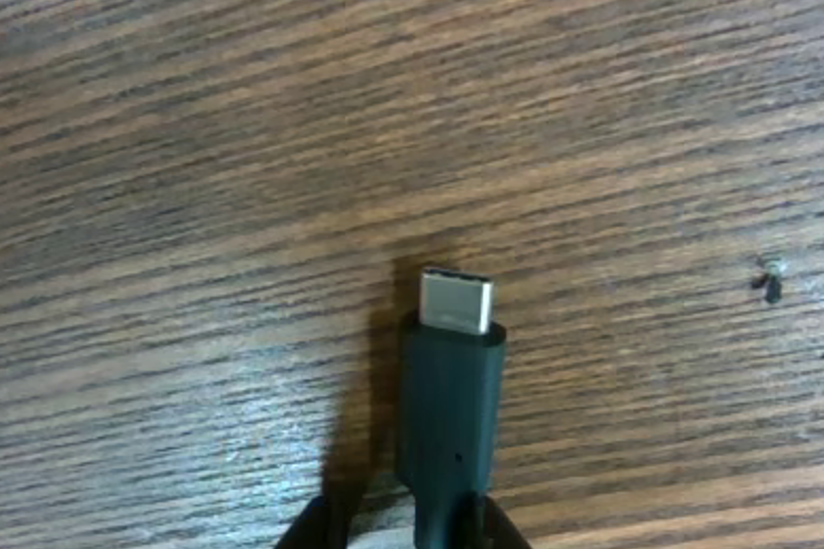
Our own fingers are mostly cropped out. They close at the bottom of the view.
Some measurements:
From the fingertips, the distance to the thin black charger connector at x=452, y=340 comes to 31 mm.
